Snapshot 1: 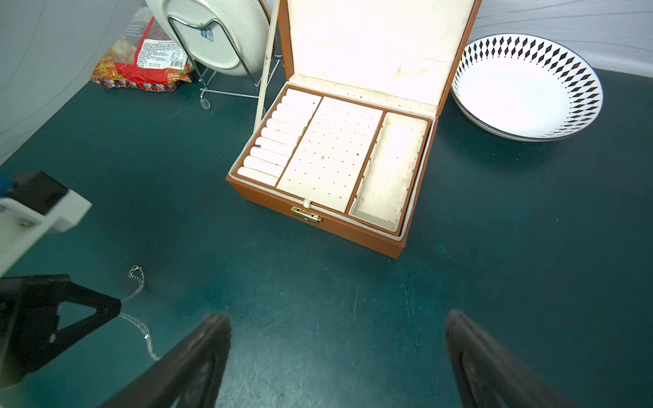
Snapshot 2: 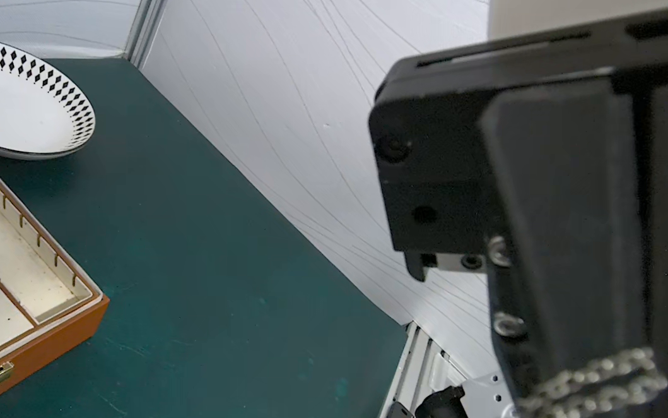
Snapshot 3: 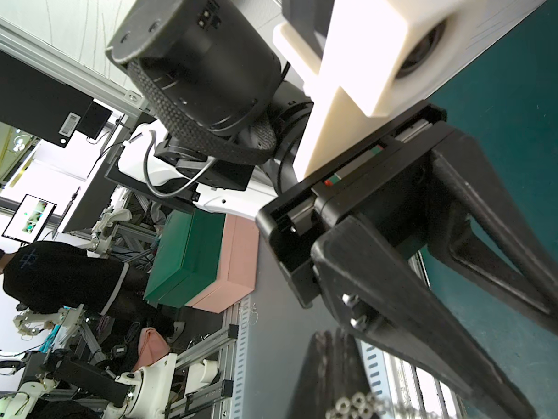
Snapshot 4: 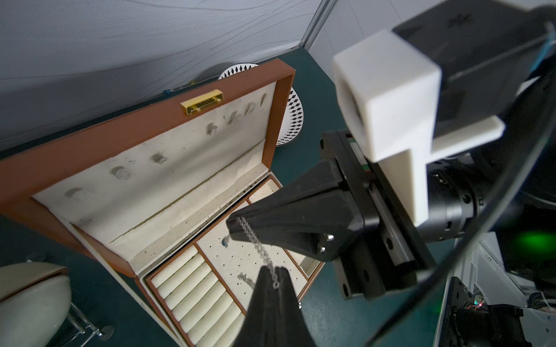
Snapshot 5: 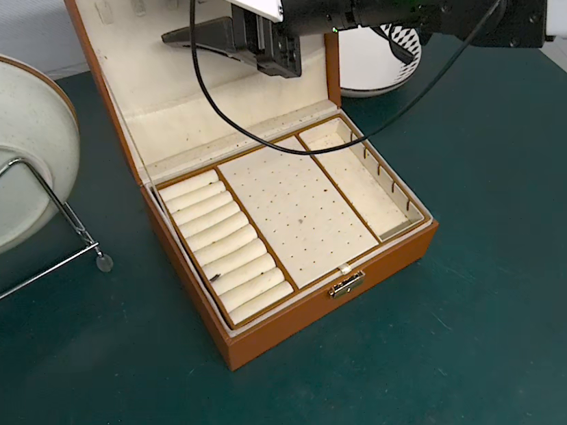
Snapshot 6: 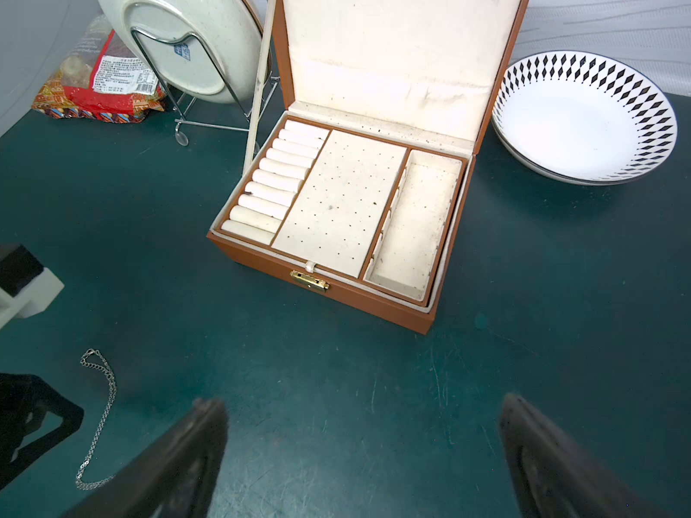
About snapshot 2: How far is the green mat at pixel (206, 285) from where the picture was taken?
53.1 centimetres

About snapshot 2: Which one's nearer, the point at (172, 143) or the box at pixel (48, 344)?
the box at pixel (48, 344)

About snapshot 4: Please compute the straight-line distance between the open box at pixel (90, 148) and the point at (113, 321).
24.5 centimetres

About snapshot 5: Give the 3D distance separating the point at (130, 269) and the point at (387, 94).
39.1 centimetres

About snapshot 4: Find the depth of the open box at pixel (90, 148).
11.3 centimetres

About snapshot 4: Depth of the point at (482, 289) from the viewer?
50.7 centimetres

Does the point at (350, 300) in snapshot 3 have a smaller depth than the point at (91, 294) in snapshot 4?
yes

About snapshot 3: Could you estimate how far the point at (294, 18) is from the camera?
8.3 centimetres

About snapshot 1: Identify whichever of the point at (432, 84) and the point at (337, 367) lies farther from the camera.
the point at (432, 84)

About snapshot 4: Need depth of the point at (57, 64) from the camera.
24.8 centimetres

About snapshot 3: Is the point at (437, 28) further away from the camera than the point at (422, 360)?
no

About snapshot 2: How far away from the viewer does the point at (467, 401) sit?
45.5 centimetres

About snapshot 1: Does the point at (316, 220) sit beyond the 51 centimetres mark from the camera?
no

